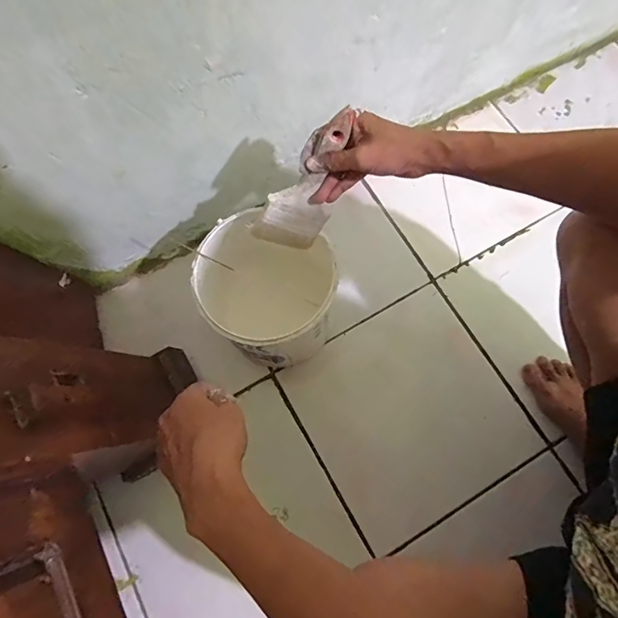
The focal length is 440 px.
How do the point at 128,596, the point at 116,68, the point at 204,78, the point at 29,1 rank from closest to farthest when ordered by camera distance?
the point at 29,1 → the point at 116,68 → the point at 204,78 → the point at 128,596

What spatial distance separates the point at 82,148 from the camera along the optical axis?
0.488m

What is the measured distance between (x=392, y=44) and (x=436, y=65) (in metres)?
0.138

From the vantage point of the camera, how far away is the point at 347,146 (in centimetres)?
44.1

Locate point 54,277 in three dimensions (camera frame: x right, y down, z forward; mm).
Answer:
(-358, -44, 629)

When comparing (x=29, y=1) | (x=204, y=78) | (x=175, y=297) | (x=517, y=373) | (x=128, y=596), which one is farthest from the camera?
(x=175, y=297)

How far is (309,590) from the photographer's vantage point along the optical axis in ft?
0.942

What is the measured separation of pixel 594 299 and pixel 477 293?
1.026ft

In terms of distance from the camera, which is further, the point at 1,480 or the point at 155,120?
the point at 155,120

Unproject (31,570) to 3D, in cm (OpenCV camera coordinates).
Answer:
(-21.1, 19.9, 34.6)

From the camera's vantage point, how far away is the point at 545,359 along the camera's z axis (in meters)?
0.673

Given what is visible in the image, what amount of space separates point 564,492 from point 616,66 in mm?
822

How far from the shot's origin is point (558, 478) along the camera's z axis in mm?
635

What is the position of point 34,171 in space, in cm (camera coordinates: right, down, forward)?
(-29.8, -14.9, 48.2)

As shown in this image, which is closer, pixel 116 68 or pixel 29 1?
pixel 29 1

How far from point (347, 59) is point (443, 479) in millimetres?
606

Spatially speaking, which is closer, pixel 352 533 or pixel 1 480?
pixel 1 480

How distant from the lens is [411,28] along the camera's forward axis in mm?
580

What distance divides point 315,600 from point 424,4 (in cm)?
65.6

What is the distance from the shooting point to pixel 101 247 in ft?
2.183

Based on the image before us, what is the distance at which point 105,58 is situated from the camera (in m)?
0.412

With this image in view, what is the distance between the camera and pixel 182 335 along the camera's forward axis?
729 mm
